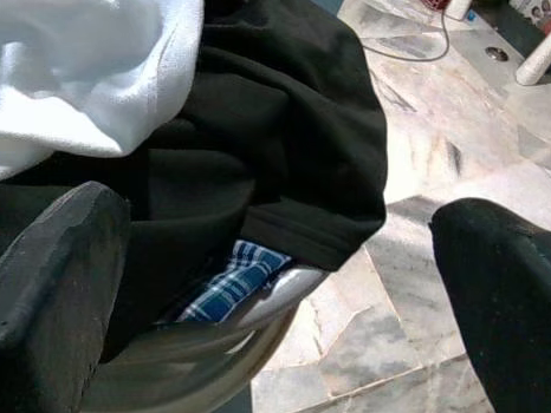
(1) Pixel [47, 107] — depth? Roughly is fine.
Solution: 153 mm
(2) how far away is pixel [441, 379] from the camera in this shot
Roughly is fine.
Solution: 886 mm
(3) How far are pixel [538, 295] and pixel [419, 406] from each other? Roughly is fine.
Solution: 871 mm
(4) How far is pixel [112, 276] from where the picture was taken? Roughly is fine.
Solution: 93 mm
(5) whats closer to the camera pixel [332, 176] or pixel [419, 406]
Solution: pixel [332, 176]
(6) How far away from the viewer does pixel [526, 283] sit? Roughly is fine.
Solution: 73 mm
(7) Where along the depth axis is pixel [538, 295], counting from the camera? Roughly is fine.
Solution: 71 mm
